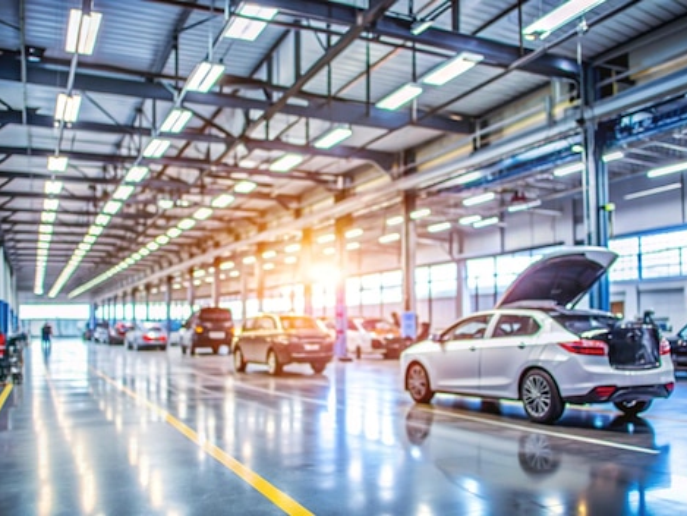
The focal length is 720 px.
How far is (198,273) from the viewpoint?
5778 centimetres

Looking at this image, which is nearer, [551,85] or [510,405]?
[510,405]

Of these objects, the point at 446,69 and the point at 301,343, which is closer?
the point at 446,69

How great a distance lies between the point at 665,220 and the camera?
931 inches

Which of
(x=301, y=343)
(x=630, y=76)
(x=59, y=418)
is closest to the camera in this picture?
(x=59, y=418)

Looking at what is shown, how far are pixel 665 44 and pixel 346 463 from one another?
36.4 ft

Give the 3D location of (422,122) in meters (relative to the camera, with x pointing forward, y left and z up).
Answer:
(18.35, -2.00, 3.44)

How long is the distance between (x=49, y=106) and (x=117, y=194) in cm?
604

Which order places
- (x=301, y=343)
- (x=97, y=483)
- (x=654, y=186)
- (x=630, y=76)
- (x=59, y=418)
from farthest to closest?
(x=654, y=186)
(x=301, y=343)
(x=630, y=76)
(x=59, y=418)
(x=97, y=483)

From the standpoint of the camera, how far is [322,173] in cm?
2562

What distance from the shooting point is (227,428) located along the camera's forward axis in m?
9.35

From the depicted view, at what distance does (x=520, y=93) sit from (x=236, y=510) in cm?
1471

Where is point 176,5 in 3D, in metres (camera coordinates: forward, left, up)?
(11.55, 2.67, 4.04)

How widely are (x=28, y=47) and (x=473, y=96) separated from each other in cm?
1009

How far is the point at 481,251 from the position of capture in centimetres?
3302

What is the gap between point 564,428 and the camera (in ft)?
29.8

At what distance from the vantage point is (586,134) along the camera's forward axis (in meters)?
14.9

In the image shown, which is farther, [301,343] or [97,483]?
[301,343]

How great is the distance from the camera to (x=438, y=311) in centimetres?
3673

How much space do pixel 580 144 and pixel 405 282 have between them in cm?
920

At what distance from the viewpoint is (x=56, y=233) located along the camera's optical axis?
3699 cm

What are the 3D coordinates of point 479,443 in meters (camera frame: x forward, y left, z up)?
(8.04, -1.51, -2.06)

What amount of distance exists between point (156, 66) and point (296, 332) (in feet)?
23.6
